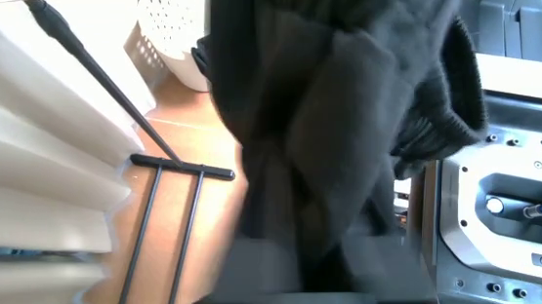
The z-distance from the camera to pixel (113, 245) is 117.8 cm.
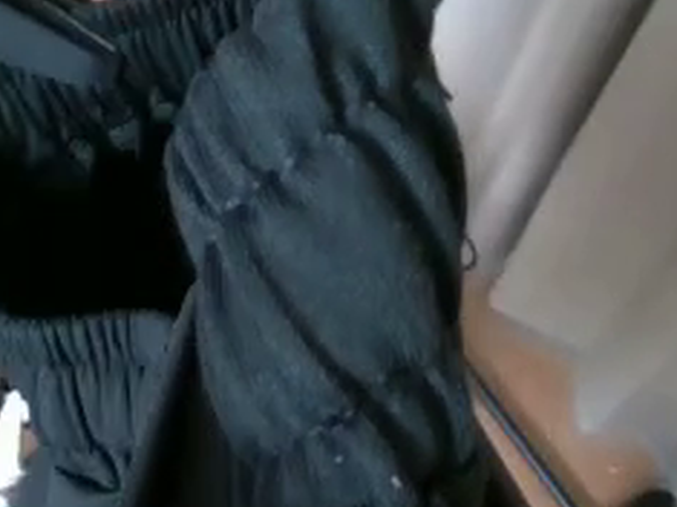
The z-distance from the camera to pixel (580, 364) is 132.1 cm.
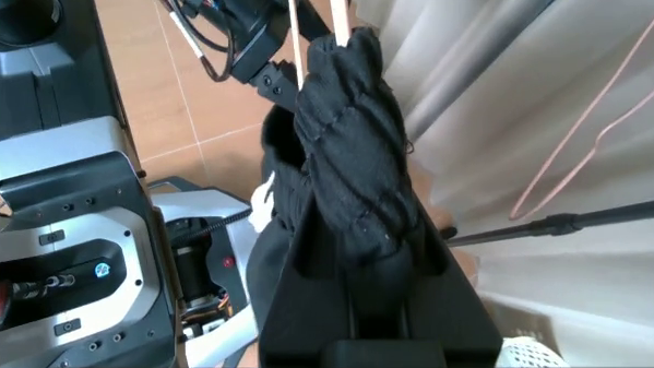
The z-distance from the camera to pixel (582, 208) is 70.1 cm.
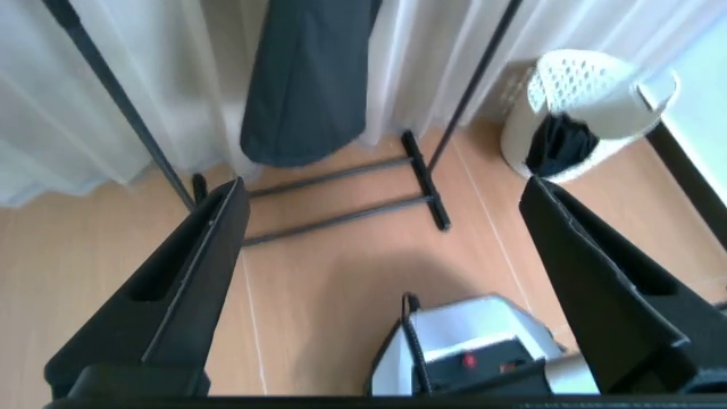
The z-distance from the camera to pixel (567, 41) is 116.5 cm.
